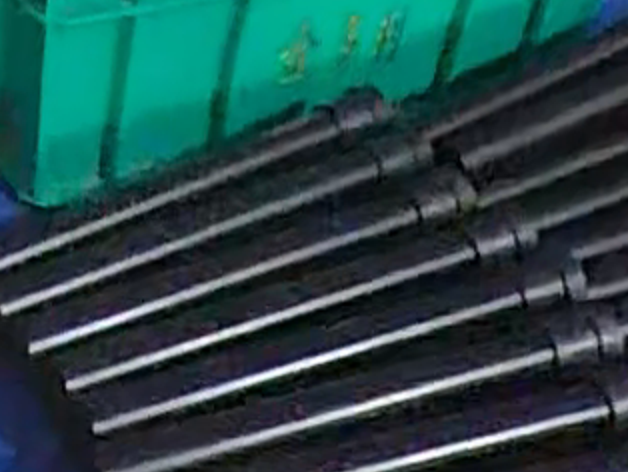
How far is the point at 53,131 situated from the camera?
650 mm

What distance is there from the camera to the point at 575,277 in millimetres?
630

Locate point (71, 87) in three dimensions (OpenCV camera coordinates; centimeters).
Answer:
(-11.9, -7.3, 62.7)

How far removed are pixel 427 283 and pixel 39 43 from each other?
0.21m

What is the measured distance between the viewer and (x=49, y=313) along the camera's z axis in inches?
22.12

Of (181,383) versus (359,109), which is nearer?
(181,383)

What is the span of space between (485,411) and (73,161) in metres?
0.25

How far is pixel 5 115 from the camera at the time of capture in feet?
2.17

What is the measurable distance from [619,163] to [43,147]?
31.1 cm

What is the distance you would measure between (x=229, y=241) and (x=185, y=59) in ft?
0.34

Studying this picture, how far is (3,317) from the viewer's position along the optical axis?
560 millimetres

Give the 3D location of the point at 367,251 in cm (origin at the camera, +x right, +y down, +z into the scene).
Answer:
(2.5, 0.7, 61.8)

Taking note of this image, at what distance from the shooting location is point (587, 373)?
1.903 feet

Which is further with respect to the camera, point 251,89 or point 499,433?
point 251,89

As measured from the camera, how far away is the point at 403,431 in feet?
1.78

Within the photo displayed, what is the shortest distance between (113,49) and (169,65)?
0.04m

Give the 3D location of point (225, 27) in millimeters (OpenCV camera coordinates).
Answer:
(-45, -105, 648)

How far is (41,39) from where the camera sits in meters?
0.59

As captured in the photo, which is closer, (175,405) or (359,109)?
(175,405)

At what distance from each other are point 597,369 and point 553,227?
10.3 cm

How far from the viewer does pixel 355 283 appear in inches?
23.76
